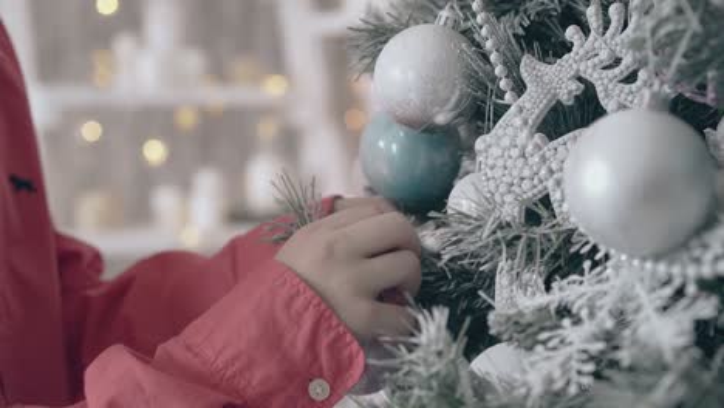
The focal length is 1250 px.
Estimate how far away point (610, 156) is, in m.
0.605
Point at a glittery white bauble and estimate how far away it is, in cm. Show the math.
Pixel: (639, 183)
Edges: (563, 180), (713, 184)
Size in pixels = √((713 − 563)² + (184 − 180)²) = 150 px
Real size ≈ 7.2 cm
Distance from the camera = focal length × real size / size in pixels = 1250 × 7.2 / 150 = 60.0 cm
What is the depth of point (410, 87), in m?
0.742
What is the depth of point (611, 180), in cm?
60.3
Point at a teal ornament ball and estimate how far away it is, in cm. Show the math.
Pixel: (410, 163)
Edges: (362, 139), (452, 184)
Size in pixels = √((452 − 362)² + (184 − 139)²) = 101 px
Real size ≈ 6.6 cm
Distance from the camera = focal length × real size / size in pixels = 1250 × 6.6 / 101 = 81.7 cm
